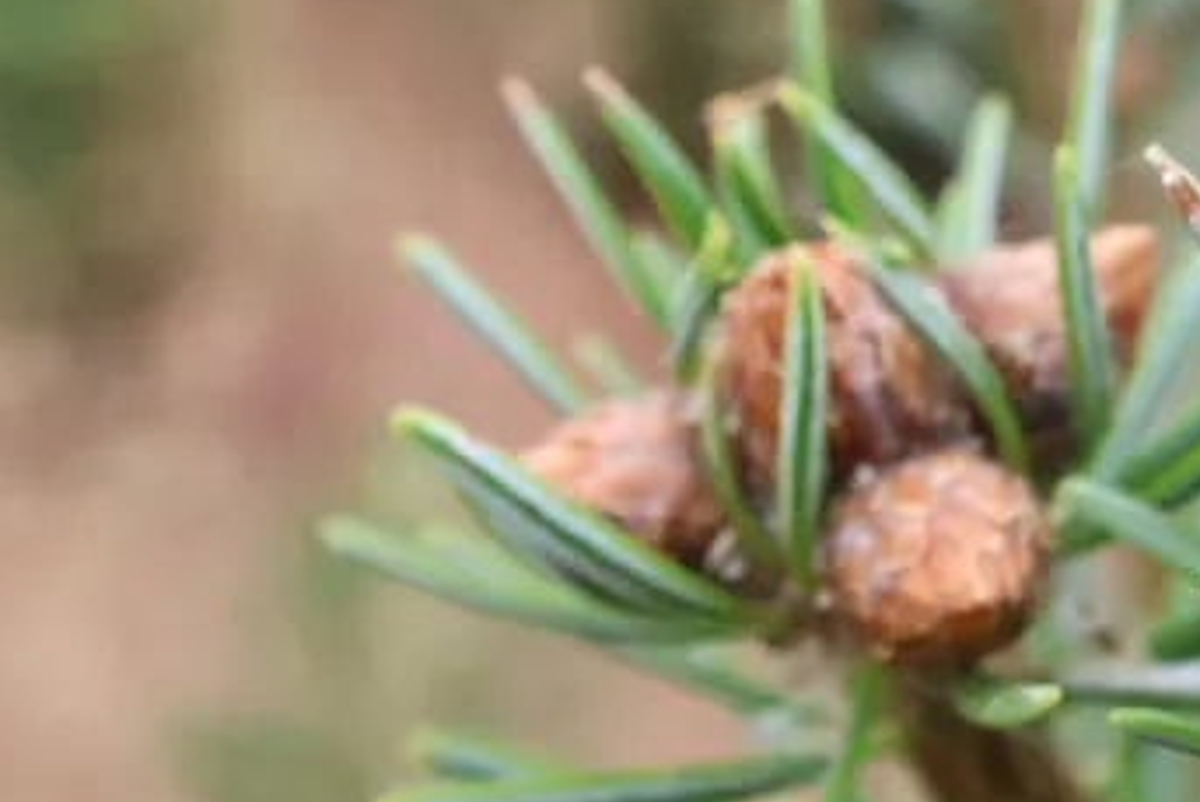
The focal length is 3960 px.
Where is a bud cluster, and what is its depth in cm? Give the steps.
Position in the image: (879, 439)
Edge pixels: (551, 488), (1131, 348)
Apparent size = sqrt((1131 - 551)^2 + (488 - 348)^2) = 597 px
Real size: about 1.7 cm
Depth = focal length * real size / apparent size = 3960 * 1.7 / 597 = 11.3 cm
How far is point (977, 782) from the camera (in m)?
0.120
